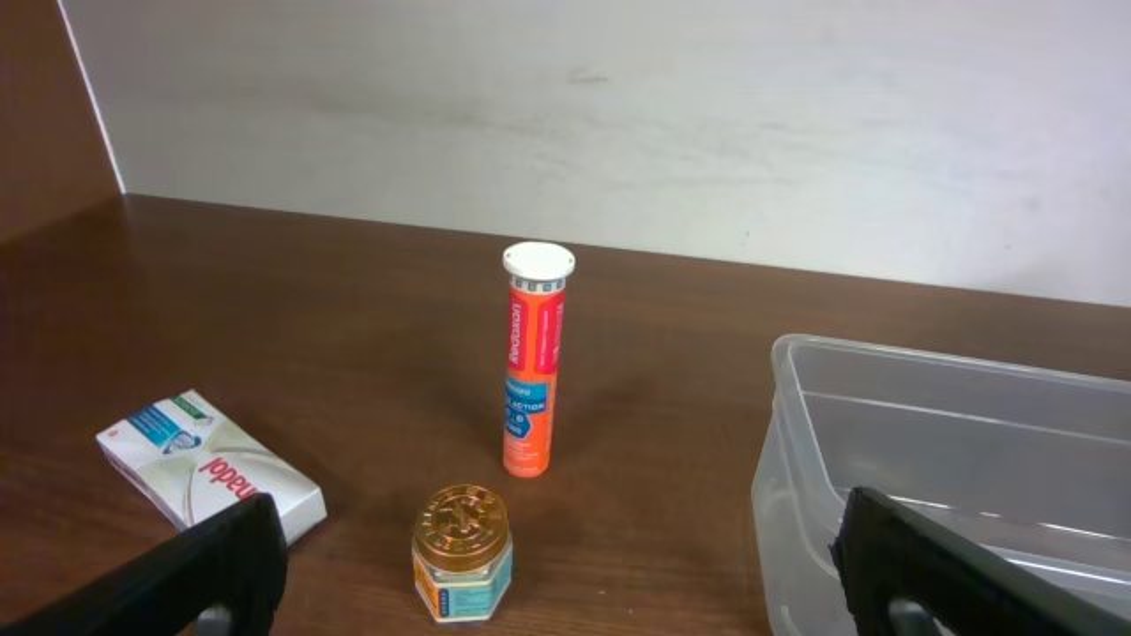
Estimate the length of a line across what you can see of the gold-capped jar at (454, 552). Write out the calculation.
Physical size ≈ 4.1 cm
Edges: (412, 552), (511, 552)
Apparent size = 511 − 412 = 99 px
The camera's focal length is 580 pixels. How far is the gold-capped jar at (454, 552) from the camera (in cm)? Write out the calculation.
Depth = focal length × physical size / apparent size = 580 × 4.1 / 99 = 24.0 cm
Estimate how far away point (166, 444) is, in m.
0.29
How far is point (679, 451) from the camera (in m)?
0.36
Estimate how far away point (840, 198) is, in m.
0.58
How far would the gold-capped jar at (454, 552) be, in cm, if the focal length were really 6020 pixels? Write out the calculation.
Depth = focal length × physical size / apparent size = 6020 × 4.1 / 99 = 249.3 cm
